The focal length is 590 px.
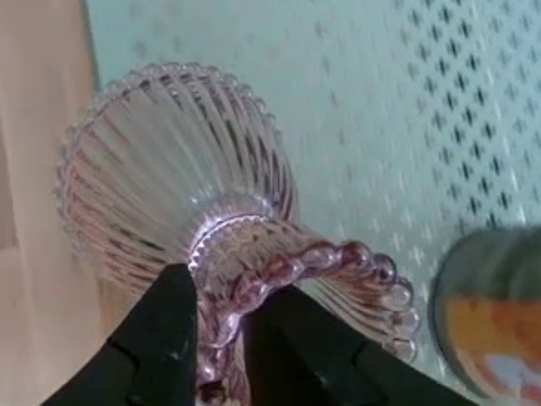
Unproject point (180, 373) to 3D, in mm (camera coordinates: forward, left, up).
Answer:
(66, 10, -19)

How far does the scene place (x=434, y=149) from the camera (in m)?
0.28

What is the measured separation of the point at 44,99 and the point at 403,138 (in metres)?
0.22

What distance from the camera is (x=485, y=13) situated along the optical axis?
291 mm

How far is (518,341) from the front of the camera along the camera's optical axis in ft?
0.72

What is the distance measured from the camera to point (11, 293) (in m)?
0.34

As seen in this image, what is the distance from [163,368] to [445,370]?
222 millimetres

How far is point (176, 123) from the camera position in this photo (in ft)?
0.48

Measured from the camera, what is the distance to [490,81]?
289 mm

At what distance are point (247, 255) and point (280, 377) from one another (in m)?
0.04

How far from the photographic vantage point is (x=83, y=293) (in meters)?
0.36

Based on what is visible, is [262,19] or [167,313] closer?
[167,313]

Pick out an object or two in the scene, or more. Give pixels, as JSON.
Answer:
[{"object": "pinkish ribbed glass candle holder", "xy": [169, 170]}]

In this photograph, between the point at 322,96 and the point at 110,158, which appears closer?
the point at 110,158

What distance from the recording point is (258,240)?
118mm

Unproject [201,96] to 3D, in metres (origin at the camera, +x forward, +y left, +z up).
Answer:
(0.150, 0.018, 0.027)

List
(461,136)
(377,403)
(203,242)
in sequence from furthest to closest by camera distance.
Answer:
(461,136), (203,242), (377,403)

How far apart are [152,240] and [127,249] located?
1.0cm
